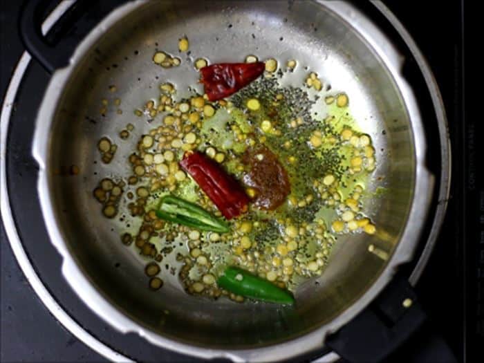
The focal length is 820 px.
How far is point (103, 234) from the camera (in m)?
0.443
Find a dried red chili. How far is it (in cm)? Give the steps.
Pixel: (216, 184)
Edges: (185, 153), (243, 211)
Apparent size = √((243 - 185)² + (211 - 153)²) = 82 px
Real size ≈ 4.4 cm
Depth = focal length × real size / apparent size = 820 × 4.4 / 82 = 44.0 cm
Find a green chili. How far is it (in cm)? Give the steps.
Pixel: (252, 286)
Edges: (220, 276), (293, 300)
Apparent size = √((293 - 220)² + (300 - 276)²) = 77 px
Real size ≈ 4.1 cm
Depth = focal length × real size / apparent size = 820 × 4.1 / 77 = 43.7 cm
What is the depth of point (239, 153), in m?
0.449
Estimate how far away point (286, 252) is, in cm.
44.6
